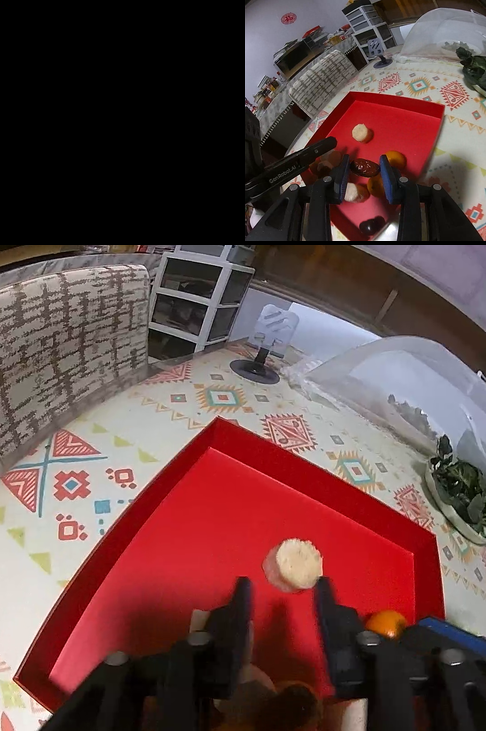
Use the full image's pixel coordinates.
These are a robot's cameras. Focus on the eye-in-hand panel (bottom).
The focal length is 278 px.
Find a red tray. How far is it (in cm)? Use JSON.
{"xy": [114, 567], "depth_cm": 14.3}
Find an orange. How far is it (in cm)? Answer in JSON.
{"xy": [387, 622], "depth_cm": 16.6}
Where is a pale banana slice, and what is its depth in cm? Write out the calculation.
Position in the image: (295, 570)
Endpoints: (273, 585), (315, 547)
Span in the image = √((315 − 273)² + (585 − 547)²) = 57 px
True span ≈ 3.7 cm
Depth = focal length × true span / span in the image = 278 × 3.7 / 57 = 18.0 cm
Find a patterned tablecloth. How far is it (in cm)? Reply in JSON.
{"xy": [60, 487], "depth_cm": 15.7}
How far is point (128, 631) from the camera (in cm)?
12.5
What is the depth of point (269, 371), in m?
0.414
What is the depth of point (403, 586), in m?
0.230
